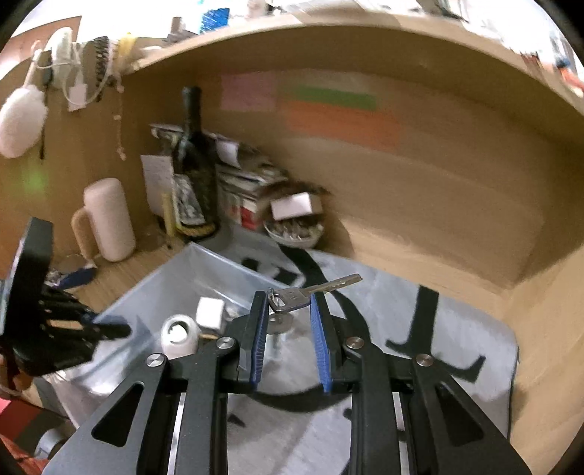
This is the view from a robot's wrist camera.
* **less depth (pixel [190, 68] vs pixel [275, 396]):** pixel [275, 396]
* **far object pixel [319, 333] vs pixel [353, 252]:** pixel [353, 252]
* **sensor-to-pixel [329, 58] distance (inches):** 11.0
